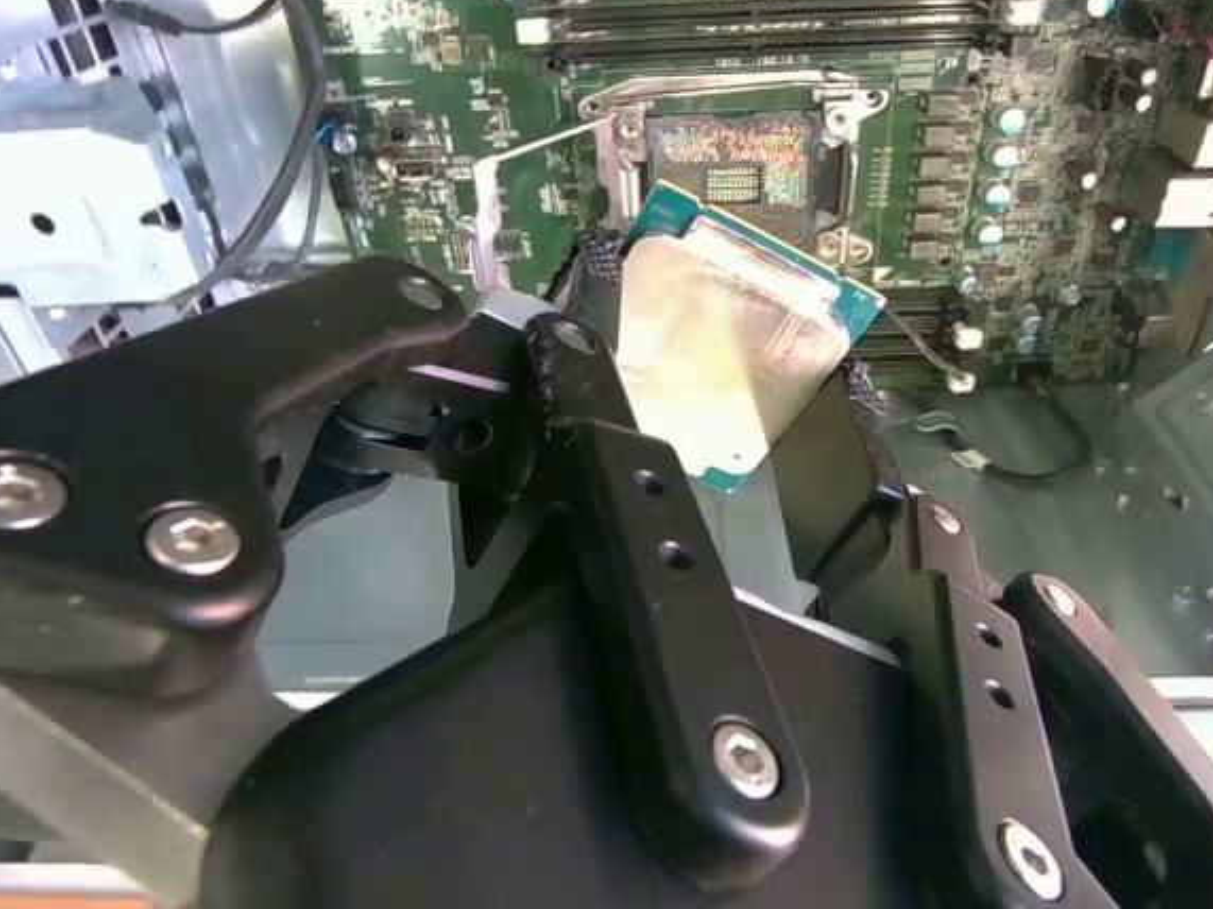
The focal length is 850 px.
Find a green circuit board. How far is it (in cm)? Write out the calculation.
Pixel: (481, 11)
Endpoints: (357, 135), (1152, 135)
Size in the image = 1152 - 357 = 795 px
True size ≈ 27.2 cm
Distance from the camera = focal length × true size / size in the image = 850 × 27.2 / 795 = 29.1 cm
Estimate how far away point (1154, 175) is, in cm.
27.5
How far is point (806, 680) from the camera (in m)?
0.082
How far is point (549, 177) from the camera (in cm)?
29.8
